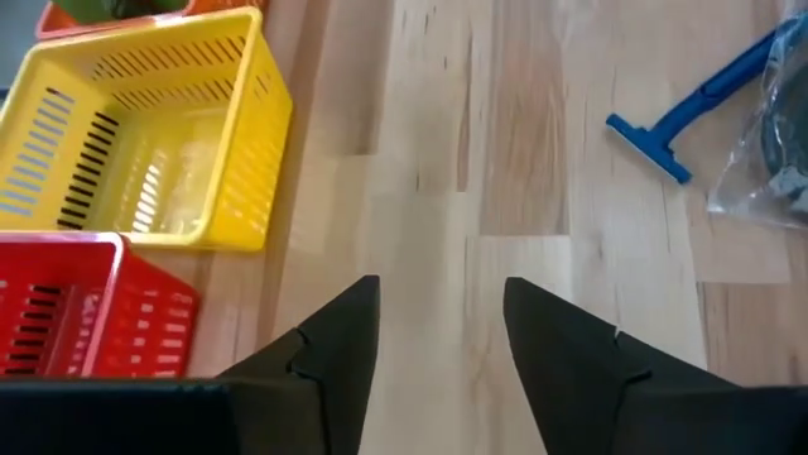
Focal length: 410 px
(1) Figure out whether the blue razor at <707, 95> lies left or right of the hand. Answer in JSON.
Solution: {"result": "right"}
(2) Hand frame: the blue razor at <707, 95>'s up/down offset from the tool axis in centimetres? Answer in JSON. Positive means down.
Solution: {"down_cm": -5.1}
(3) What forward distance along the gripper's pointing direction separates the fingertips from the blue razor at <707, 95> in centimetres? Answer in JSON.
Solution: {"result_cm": 7.2}
